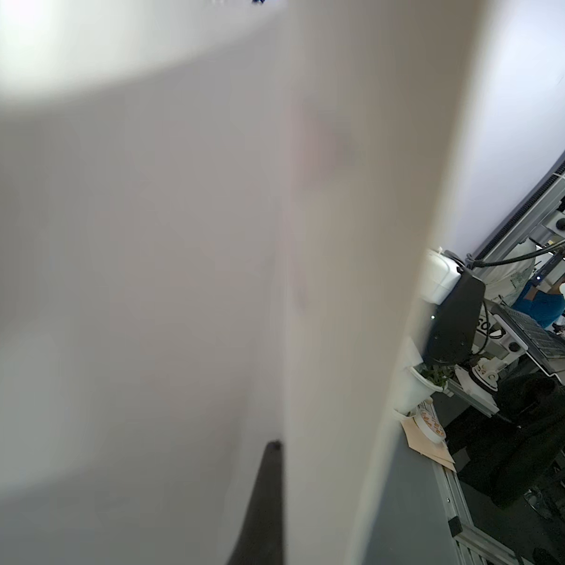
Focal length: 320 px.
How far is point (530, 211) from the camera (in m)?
0.629
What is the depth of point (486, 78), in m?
0.583
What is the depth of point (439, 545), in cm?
61.6
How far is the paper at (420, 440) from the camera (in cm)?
81.0
